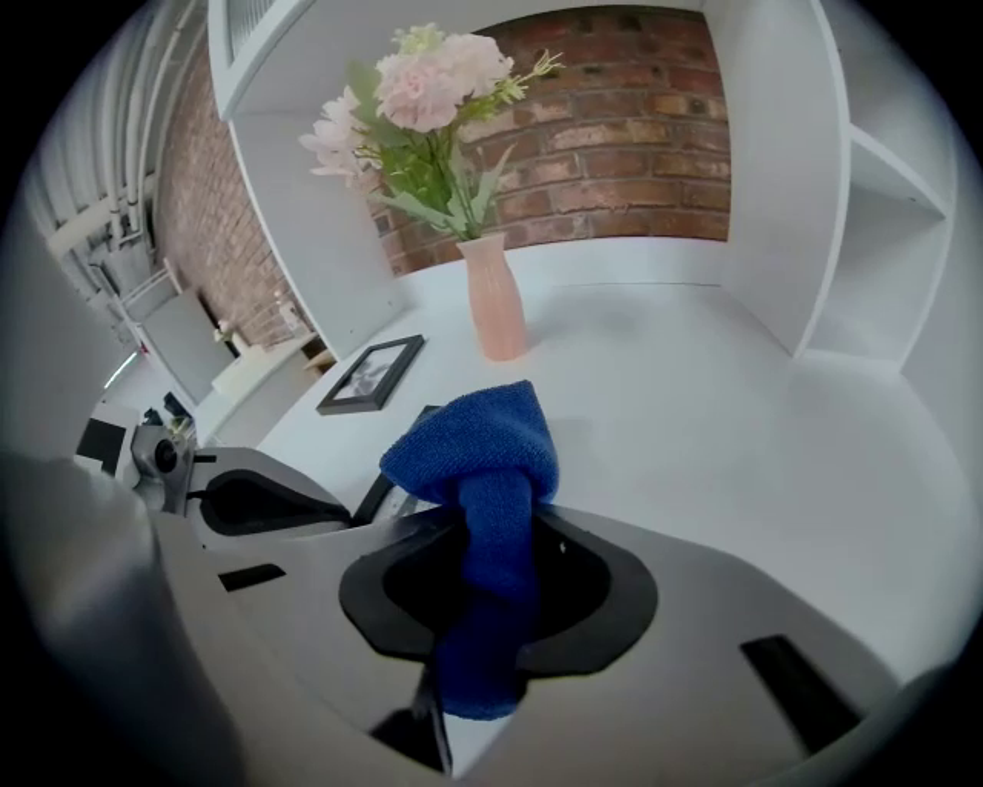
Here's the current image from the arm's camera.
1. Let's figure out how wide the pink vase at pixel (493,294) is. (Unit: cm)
Best guess: 5.0cm.
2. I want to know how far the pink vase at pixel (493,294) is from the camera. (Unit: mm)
I'd estimate 216mm.
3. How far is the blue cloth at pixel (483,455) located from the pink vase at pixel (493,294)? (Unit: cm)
Just about 17.4cm.
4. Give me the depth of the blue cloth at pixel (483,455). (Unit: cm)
8.9cm, roughly.
